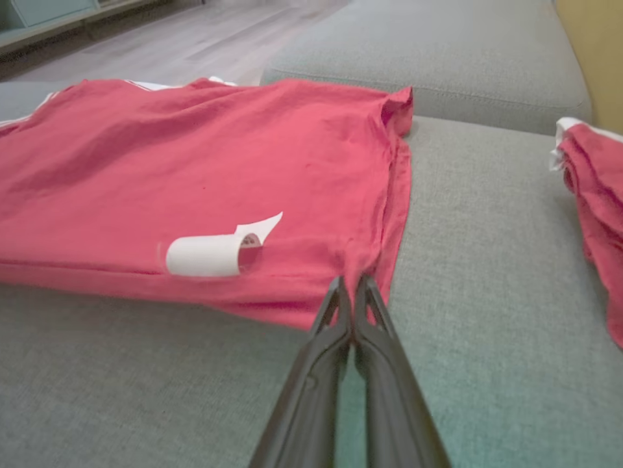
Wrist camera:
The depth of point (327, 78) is 53.0 cm.
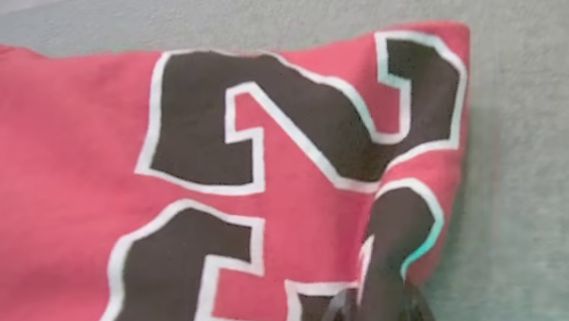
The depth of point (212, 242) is 10.4 cm.
